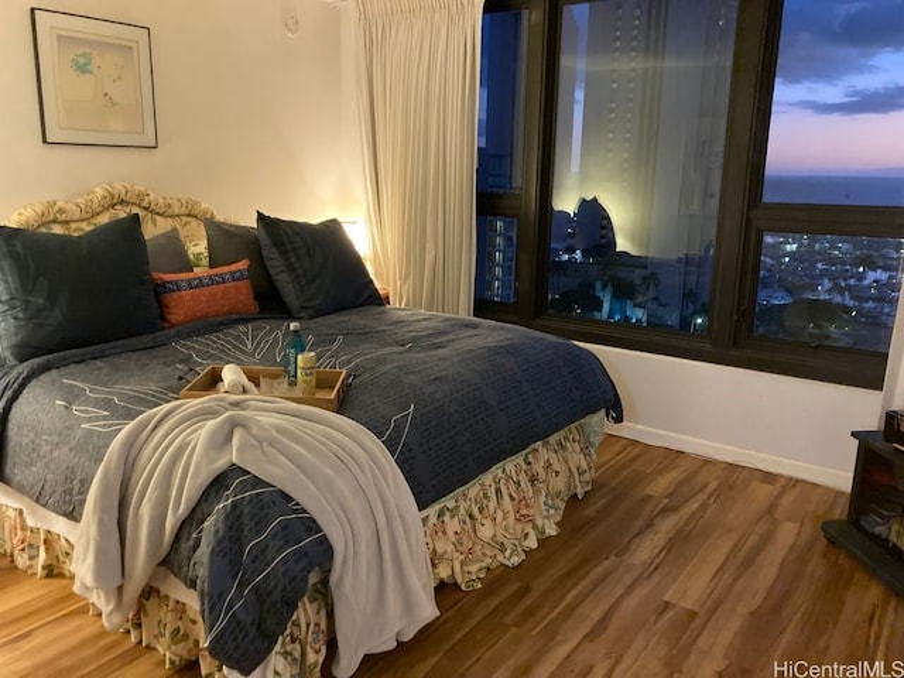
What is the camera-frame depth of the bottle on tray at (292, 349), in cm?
220.3
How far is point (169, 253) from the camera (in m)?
2.96
